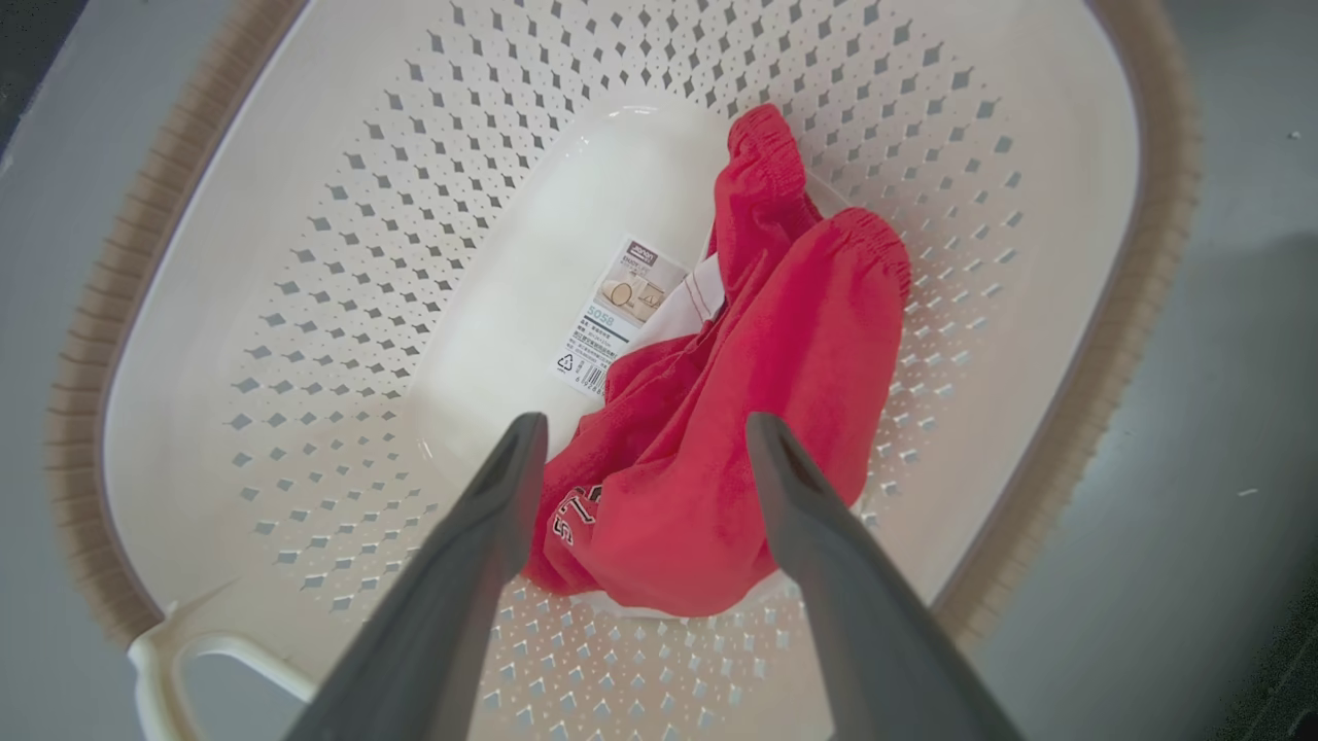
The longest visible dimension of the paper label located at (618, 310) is 87 millimetres.
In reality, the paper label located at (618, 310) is 33 millimetres wide.
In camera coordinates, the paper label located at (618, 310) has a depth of 277 millimetres.
